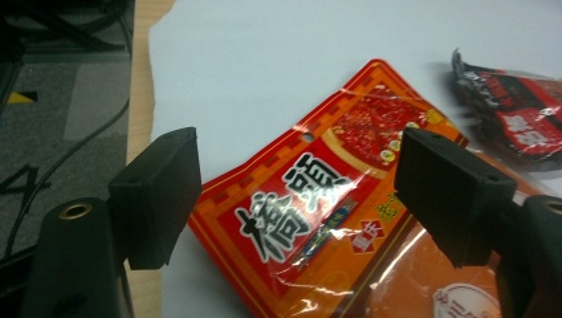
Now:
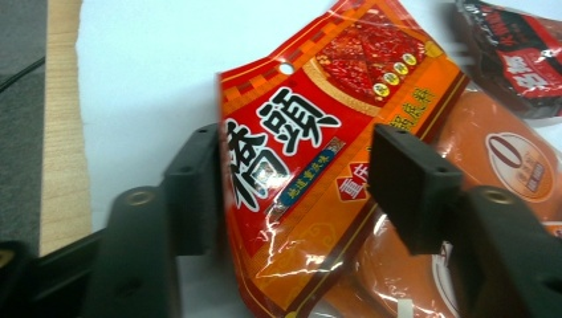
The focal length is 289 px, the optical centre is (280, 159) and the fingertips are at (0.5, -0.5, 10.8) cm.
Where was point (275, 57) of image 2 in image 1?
[298, 128]
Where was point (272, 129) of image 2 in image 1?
[296, 190]
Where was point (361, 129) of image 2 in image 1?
[370, 190]
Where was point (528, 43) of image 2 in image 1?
[526, 103]
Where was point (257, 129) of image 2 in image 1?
[283, 192]
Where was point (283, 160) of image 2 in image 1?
[305, 217]
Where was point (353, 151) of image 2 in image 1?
[364, 210]
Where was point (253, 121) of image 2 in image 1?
[280, 186]
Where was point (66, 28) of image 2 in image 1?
[143, 120]
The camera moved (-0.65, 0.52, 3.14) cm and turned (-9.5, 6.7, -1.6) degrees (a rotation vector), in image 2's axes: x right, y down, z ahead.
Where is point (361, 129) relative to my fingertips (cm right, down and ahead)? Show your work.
Same point in image 1: (370, 190)
Lens distortion: small
With the camera's turn undone = (370, 190) rotated by (9.5, -6.7, 1.6) degrees = (333, 144)
Disparity in x = 333 - 361 = -28 px
Pixels from centre = 333 - 280 = 53 px
Depth = (focal length * move right - pixels from centre * move ahead) / disparity = (289 * (-0.65) - 53 * 3.14) / (-28) = (-187.85 - 166.42) / (-28) = -354.27 / (-28) = 12.7 cm
Right of the camera = (x - centre x) * depth / focal length = (361 - 280) * 12.7 / 289 = 3.6 cm
Down from the camera = (y - centre y) * depth / focal length = (129 - 159) * 12.7 / 289 = -1.3 cm
Offset = (right, down, depth) - fingertips = (3.6, -1.3, 12.7) - (0.5, -0.5, 10.8) = (3.1, -0.8, 1.9) cm
Between the fingers? no
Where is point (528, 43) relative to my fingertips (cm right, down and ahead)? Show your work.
Same point in image 1: (526, 103)
Lens distortion: small
With the camera's turn undone = (526, 103) rotated by (9.5, -6.7, 1.6) degrees = (484, 65)
Disparity in x = 484 - 528 = -44 px
Pixels from centre = 484 - 280 = 204 px
Depth = (focal length * move right - pixels from centre * move ahead) / disparity = (289 * (-0.65) - 204 * 3.14) / (-44) = (-187.85 - 640.56) / (-44) = -828.41 / (-44) = 18.8 cm
Right of the camera ≈ 16.3 cm
Down from the camera ≈ -7.7 cm
Offset = (right, down, depth) - fingertips = (16.3, -7.7, 18.8) - (0.5, -0.5, 10.8) = (15.8, -7.2, 8.0) cm
Between the fingers? no
